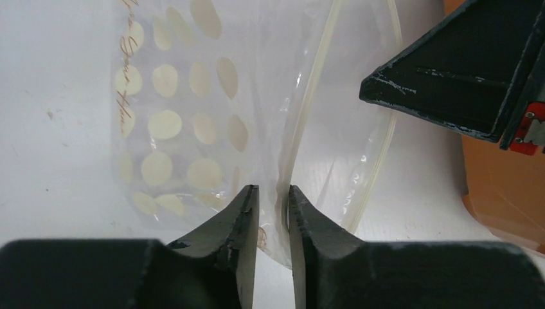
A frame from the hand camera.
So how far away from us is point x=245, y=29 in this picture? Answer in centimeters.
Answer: About 31.6 centimeters.
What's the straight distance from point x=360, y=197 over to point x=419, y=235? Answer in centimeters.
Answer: Straight line: 7.8 centimeters.
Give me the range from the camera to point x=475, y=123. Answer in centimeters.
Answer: 12.0 centimeters or so.
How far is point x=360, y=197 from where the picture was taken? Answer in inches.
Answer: It's about 12.2 inches away.
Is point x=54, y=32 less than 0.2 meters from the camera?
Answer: No
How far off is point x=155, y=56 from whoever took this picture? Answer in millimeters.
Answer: It's roughly 316 millimeters from the lens.
